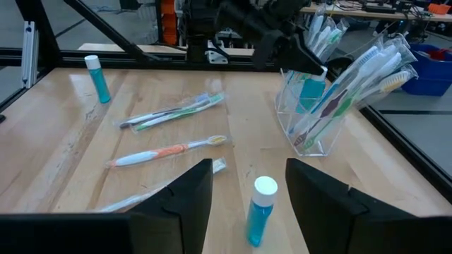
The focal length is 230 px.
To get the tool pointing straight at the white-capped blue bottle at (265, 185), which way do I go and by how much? The lateral and vertical move bringing the gripper in line with the white-capped blue bottle at (265, 185) is 2.6 centimetres right and 7.1 centimetres down.
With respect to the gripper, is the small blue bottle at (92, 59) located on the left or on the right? The side of the gripper that the small blue bottle at (92, 59) is on is the left.
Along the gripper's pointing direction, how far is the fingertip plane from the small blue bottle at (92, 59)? Counting only the direction the gripper points, the small blue bottle at (92, 59) is ahead of the jaw tips by 33.6 centimetres.
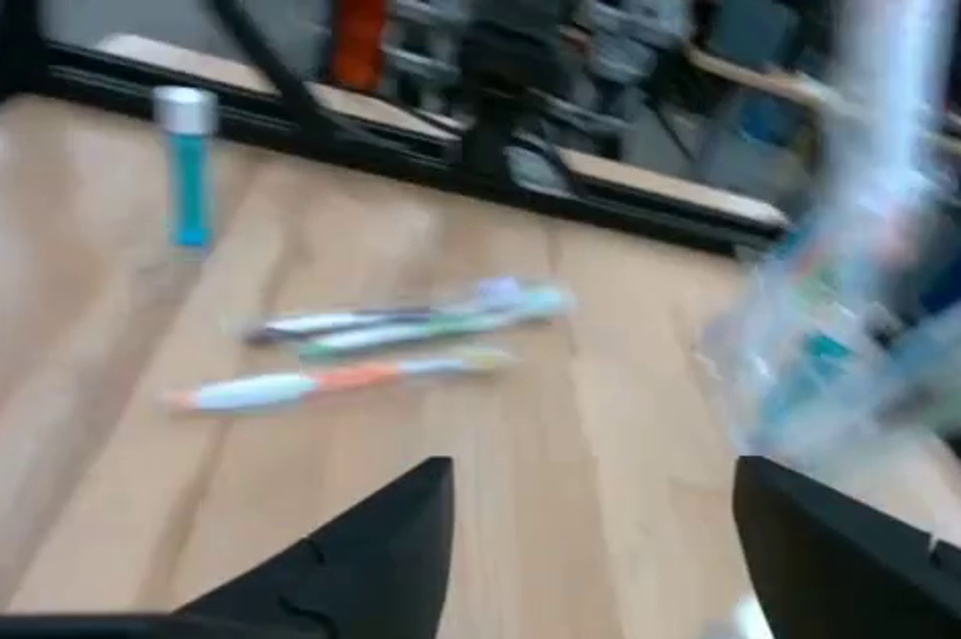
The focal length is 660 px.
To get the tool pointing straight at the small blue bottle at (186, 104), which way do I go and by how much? The lateral and vertical move bringing the gripper in line with the small blue bottle at (186, 104) is 20.5 centimetres left and 6.6 centimetres up.
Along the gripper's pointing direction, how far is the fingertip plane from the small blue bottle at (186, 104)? Counting only the direction the gripper points, the small blue bottle at (186, 104) is ahead of the jaw tips by 30.0 centimetres.
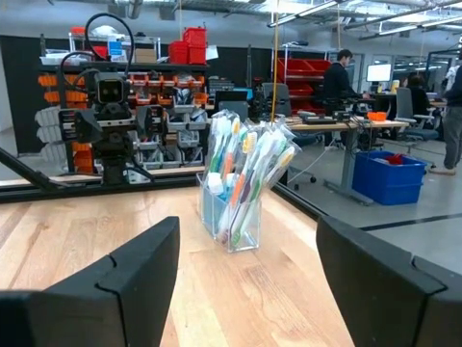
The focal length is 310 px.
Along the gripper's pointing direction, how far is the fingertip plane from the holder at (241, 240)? Counting only the direction the gripper points, the holder at (241, 240) is ahead of the jaw tips by 32.2 centimetres.
